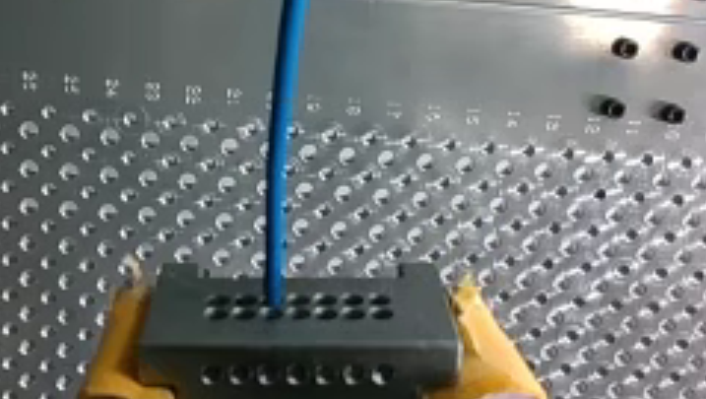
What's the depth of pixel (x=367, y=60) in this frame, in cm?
around 43.4 cm
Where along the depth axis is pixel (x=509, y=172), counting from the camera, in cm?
around 46.0 cm
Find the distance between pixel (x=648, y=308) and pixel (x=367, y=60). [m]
around 0.204 m
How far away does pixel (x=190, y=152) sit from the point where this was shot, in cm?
around 44.1 cm
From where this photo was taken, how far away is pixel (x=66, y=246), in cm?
around 45.3 cm
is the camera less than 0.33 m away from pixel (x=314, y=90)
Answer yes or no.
no
